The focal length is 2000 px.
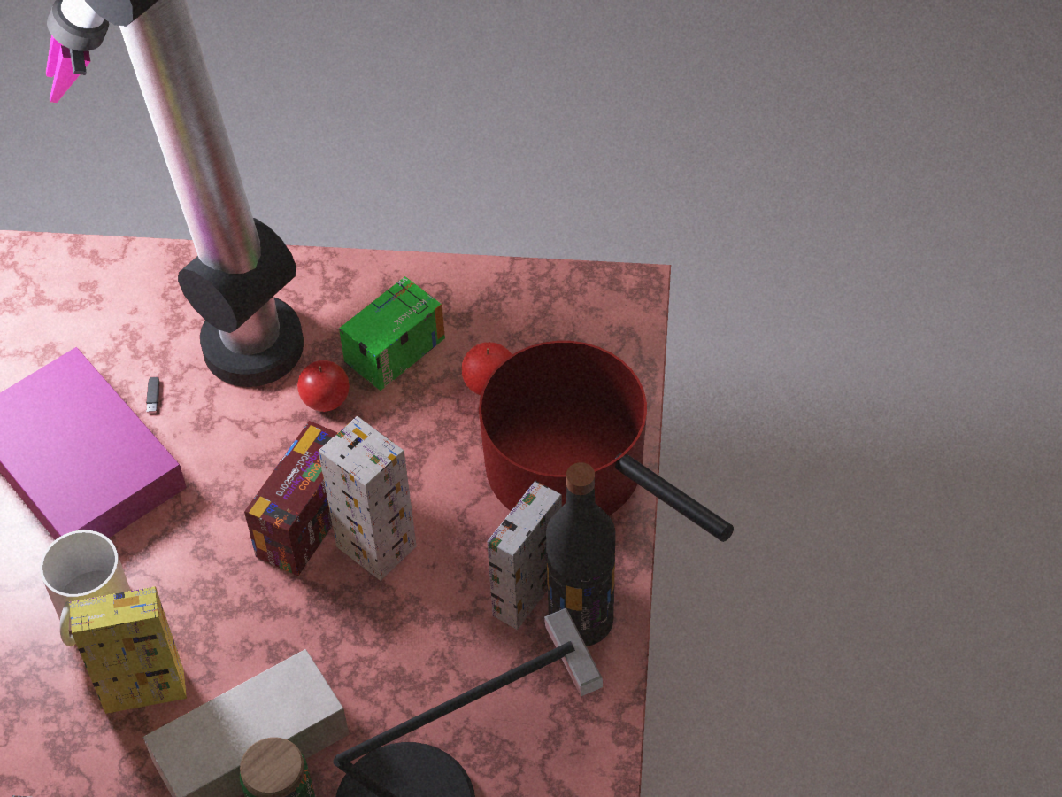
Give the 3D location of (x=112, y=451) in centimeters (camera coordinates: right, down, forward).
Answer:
(-50.8, 6.4, 242.4)

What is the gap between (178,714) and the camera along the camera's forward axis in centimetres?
227.0

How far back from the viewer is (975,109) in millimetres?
3742

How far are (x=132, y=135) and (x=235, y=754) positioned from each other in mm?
1861

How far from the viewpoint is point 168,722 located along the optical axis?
2265mm

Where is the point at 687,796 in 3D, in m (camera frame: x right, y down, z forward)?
(0.230, 0.585, 2.937)

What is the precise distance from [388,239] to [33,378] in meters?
1.181

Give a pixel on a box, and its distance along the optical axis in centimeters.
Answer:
(242, 721), 219.1 centimeters

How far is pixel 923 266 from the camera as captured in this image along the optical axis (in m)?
3.521

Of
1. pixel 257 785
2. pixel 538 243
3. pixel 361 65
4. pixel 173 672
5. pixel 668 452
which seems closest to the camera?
pixel 257 785

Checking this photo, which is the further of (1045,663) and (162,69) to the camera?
(1045,663)

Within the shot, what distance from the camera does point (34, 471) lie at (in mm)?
2409

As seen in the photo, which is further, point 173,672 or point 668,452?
point 668,452

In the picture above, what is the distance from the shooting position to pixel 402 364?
2.535 metres

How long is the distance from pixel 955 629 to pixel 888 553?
0.543 ft

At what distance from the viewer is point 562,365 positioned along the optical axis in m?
2.462

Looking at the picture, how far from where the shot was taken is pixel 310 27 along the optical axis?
3.911 m

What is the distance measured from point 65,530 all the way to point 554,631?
2.130 feet
